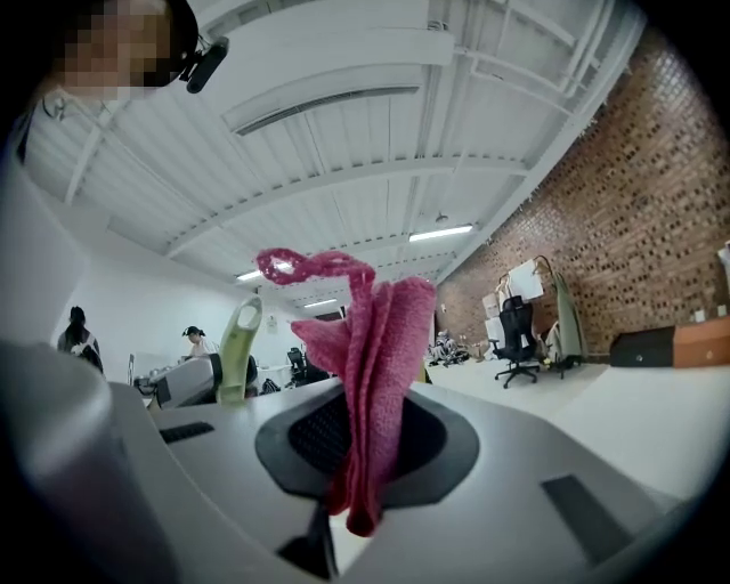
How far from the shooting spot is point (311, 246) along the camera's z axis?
10.571ft

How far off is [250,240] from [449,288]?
5628 mm

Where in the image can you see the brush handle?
(240,346)

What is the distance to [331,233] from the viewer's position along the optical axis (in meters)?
2.943

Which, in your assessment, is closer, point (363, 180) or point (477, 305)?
point (363, 180)

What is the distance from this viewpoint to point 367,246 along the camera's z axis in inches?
134.68

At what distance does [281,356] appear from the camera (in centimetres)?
461.5

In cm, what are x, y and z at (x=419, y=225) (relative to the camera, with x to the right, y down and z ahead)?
(97.7, -132.3, 317.2)

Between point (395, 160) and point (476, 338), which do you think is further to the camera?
point (476, 338)

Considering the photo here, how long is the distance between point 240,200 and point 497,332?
185.08 inches

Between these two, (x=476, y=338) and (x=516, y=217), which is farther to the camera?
(x=476, y=338)

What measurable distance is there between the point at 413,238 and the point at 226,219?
2.800m

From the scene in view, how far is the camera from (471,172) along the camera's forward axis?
1.921 metres

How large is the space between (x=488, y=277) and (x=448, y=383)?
2395 mm

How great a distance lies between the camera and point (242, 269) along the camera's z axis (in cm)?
328.4

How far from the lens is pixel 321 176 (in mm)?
1740

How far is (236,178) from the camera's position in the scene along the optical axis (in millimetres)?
1422

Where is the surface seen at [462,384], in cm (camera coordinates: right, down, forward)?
(149.1, 148.3, 236.1)

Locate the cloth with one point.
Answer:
[374, 353]
